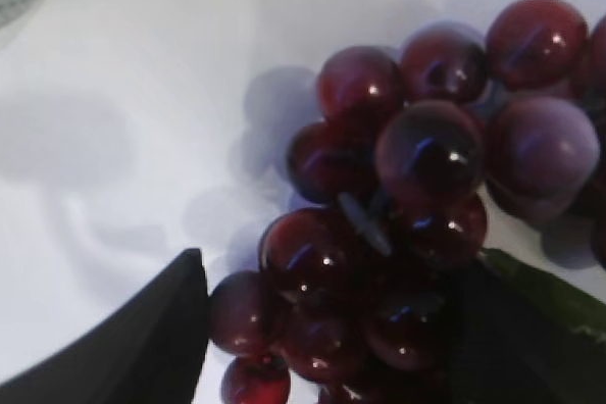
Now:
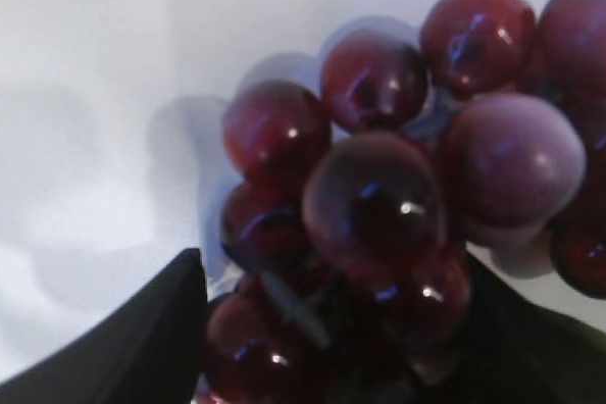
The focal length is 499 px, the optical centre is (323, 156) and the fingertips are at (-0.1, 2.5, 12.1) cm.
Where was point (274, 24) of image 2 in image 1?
[359, 20]
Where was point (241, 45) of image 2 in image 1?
[329, 33]
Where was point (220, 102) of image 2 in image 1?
[310, 74]
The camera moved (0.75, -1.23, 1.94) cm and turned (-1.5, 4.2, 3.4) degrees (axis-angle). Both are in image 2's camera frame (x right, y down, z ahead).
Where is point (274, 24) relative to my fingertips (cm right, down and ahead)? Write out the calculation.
Same point in image 1: (359, 20)
Lens distortion: small
Without the rotation = (359, 20) rotated by (1.5, -4.2, -3.4) degrees = (314, 5)
Parallax in x = 314 - 274 = 40 px
Pixels from centre = 314 - 323 = -9 px
Depth = (focal length * move right - pixels from centre * move ahead) / parallax = (499 * 0.75 - (-9) * 1.94) / 40 = (374.25 - (-17.46)) / 40 = 391.71 / 40 = 9.8 cm
Right of the camera = (x - centre x) * depth / focal length = (274 - 323) * 9.8 / 499 = -1.0 cm
Down from the camera = (y - centre y) * depth / focal length = (24 - 156) * 9.8 / 499 = -2.6 cm
From the fingertips = (right, down, depth) - fingertips = (-1.0, -2.6, 9.8) - (-0.1, 2.5, 12.1) = (-0.9, -5.1, -2.3) cm
Is that point where the fingertips would close? no
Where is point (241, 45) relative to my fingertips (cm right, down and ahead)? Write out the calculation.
Same point in image 1: (329, 33)
Lens distortion: small
Without the rotation = (329, 33) rotated by (1.5, -4.2, -3.4) degrees = (285, 20)
Parallax in x = 285 - 241 = 44 px
Pixels from centre = 285 - 323 = -38 px
Depth = (focal length * move right - pixels from centre * move ahead) / parallax = (499 * 0.75 - (-38) * 1.94) / 44 = (374.25 - (-73.72)) / 44 = 447.97 / 44 = 10.2 cm
Right of the camera = (x - centre x) * depth / focal length = (241 - 323) * 10.2 / 499 = -1.7 cm
Down from the camera = (y - centre y) * depth / focal length = (45 - 156) * 10.2 / 499 = -2.3 cm
From the fingertips = (right, down, depth) - fingertips = (-1.7, -2.3, 10.2) - (-0.1, 2.5, 12.1) = (-1.6, -4.8, -1.9) cm
Is that point where the fingertips would close? no
